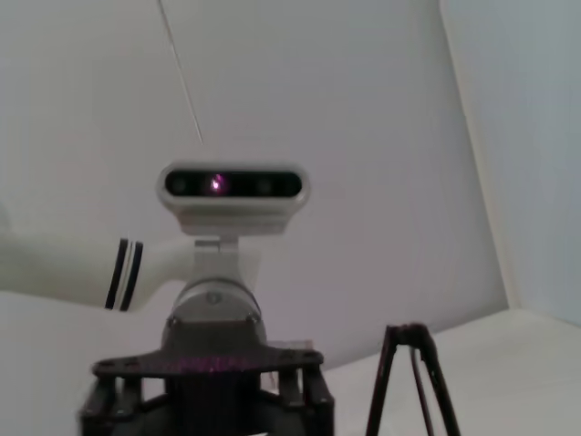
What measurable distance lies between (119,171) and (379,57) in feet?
1.209

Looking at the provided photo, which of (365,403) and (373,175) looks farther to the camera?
(373,175)

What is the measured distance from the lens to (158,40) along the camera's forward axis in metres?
0.682

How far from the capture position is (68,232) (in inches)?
27.26

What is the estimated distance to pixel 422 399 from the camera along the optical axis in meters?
0.600

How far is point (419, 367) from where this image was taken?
2.245 ft

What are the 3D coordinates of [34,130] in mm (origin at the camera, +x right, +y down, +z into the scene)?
(-306, -104, 671)

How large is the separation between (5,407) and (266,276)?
362mm

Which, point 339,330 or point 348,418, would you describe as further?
point 339,330

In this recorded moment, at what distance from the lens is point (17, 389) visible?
699 mm

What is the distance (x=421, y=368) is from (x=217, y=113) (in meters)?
0.408

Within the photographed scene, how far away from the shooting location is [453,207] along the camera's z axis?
2.551ft

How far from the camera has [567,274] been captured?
66.7 cm

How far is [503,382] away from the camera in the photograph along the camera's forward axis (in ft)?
1.951

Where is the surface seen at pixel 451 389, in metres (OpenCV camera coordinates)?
(0.177, 0.188, 0.608)

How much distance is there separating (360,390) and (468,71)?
1.434 ft

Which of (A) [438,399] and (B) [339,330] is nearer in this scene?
(A) [438,399]
